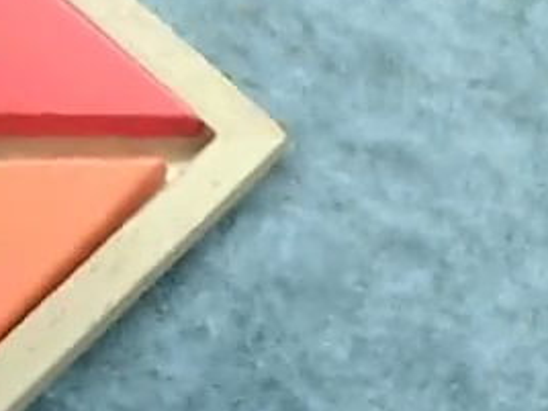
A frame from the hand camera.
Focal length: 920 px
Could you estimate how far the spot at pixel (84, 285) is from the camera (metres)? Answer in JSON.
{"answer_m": 0.171}
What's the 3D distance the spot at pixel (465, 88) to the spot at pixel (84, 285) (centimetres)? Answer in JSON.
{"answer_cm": 8.6}
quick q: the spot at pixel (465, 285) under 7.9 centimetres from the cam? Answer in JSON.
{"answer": false}
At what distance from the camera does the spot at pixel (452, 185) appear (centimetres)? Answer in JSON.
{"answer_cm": 18.8}
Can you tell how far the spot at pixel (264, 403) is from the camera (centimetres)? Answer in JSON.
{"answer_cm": 17.4}
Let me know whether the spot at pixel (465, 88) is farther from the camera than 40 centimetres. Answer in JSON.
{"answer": false}
